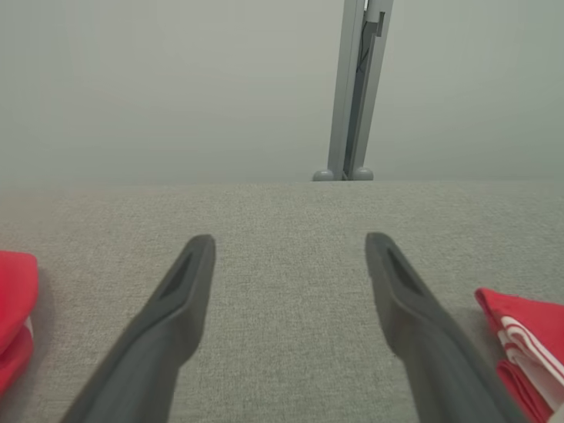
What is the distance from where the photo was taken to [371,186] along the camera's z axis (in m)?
0.403

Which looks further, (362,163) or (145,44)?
(362,163)

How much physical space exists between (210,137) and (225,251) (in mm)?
414

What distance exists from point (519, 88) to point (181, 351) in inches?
29.40

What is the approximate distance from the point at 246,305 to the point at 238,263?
0.142 feet

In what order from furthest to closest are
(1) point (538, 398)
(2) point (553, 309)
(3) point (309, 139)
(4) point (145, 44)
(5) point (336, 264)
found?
(3) point (309, 139)
(4) point (145, 44)
(5) point (336, 264)
(2) point (553, 309)
(1) point (538, 398)

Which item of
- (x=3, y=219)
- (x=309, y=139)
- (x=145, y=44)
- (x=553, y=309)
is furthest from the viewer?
(x=309, y=139)

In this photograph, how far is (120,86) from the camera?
0.609 metres

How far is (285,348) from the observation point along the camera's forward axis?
8.41 inches

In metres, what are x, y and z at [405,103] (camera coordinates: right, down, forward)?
(0.216, -0.189, 0.654)

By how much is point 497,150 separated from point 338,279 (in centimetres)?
60.0

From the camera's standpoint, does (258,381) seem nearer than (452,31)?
Yes

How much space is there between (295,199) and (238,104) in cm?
32.4

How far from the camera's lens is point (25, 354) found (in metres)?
0.198

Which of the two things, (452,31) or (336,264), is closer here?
(336,264)

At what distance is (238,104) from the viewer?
634 millimetres

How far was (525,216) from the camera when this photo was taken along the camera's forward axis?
0.345 meters

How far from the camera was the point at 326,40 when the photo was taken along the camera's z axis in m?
0.584

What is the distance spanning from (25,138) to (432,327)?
76.0cm

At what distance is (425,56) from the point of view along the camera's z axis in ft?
2.002

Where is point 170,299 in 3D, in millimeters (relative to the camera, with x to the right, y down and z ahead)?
(-24, 19, 81)

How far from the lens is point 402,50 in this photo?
0.605 meters

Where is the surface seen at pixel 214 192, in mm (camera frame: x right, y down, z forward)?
(-69, -19, 387)
